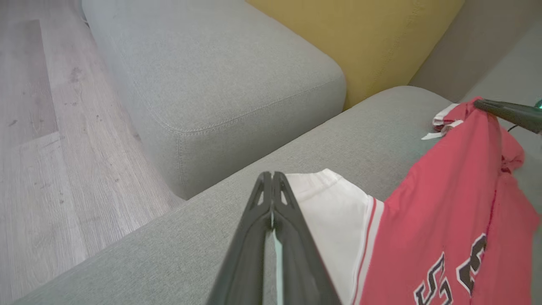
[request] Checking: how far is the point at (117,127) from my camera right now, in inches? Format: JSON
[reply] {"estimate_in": 32.5}
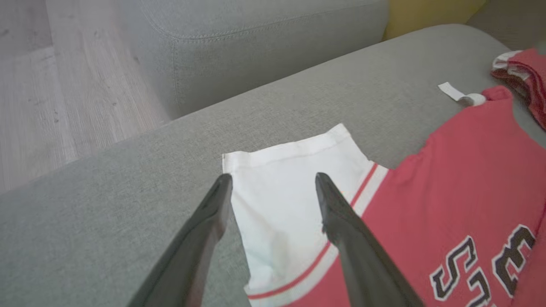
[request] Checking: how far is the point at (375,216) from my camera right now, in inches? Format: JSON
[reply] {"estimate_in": 7.1}
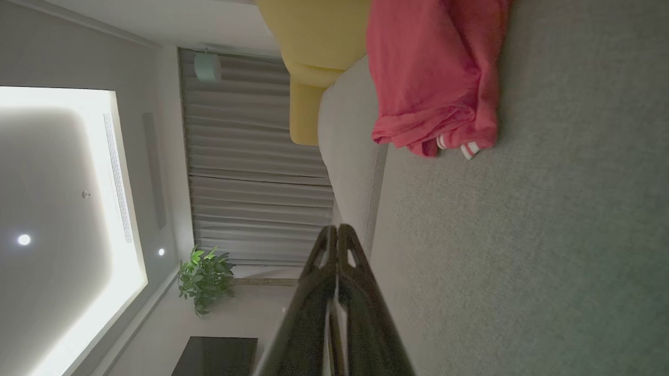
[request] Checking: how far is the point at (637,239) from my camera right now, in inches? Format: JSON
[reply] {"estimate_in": 3.6}
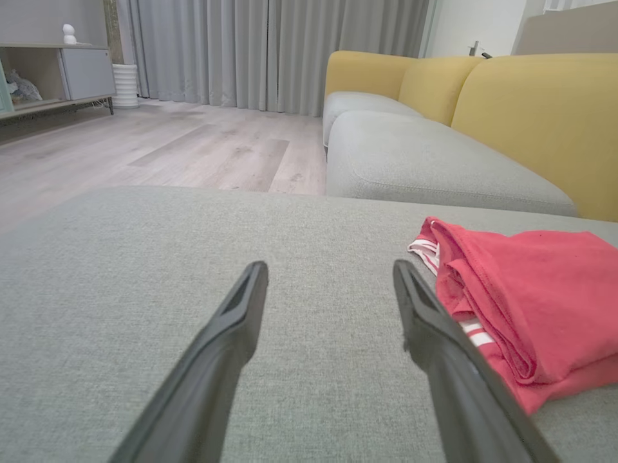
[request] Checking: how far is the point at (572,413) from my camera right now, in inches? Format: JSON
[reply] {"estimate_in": 6.7}
